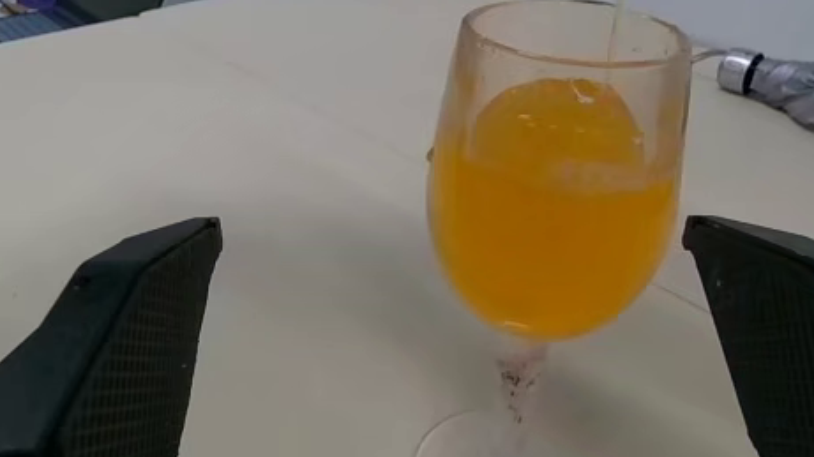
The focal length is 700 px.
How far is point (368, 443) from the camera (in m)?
0.265
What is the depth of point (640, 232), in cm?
17.6
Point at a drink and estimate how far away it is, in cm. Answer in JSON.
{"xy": [555, 212], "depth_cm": 16.9}
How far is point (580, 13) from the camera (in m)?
0.199
